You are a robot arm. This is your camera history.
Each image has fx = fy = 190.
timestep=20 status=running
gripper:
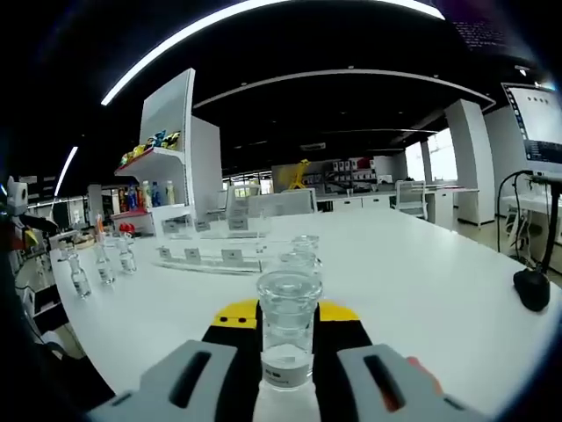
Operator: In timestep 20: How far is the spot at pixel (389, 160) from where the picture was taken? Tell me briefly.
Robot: The depth of the spot at pixel (389, 160) is 4.942 metres.
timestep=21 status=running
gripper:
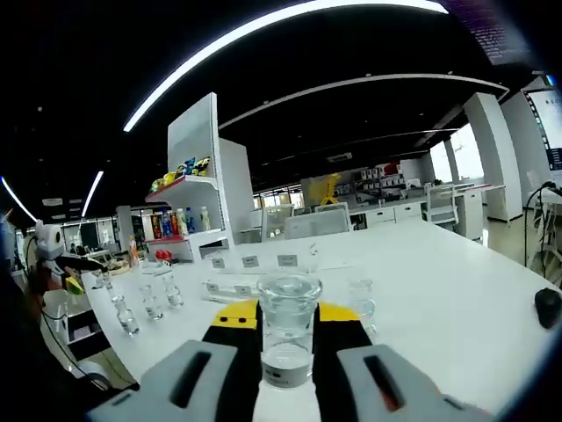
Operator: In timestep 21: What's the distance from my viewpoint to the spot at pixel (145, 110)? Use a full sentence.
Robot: The camera is separated from the spot at pixel (145, 110) by 1.605 metres.
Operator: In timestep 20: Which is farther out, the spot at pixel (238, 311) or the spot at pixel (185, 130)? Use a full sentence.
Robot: Comparing how far the spot at pixel (238, 311) and the spot at pixel (185, 130) are from the camera, the farther is the spot at pixel (185, 130).
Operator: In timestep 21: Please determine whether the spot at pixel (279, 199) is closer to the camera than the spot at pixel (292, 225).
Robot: no
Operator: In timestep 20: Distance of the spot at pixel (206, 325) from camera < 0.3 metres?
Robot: yes
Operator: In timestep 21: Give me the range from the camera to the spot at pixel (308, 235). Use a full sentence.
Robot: The spot at pixel (308, 235) lies at roughly 1.324 metres from the camera.
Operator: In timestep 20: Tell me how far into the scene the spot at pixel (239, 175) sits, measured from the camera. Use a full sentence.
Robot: The image puts the spot at pixel (239, 175) at a depth of 5.639 metres.
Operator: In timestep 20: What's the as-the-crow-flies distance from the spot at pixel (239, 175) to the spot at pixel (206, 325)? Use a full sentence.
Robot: Measured in 3D, the distance from the spot at pixel (239, 175) to the spot at pixel (206, 325) is 5.774 metres.
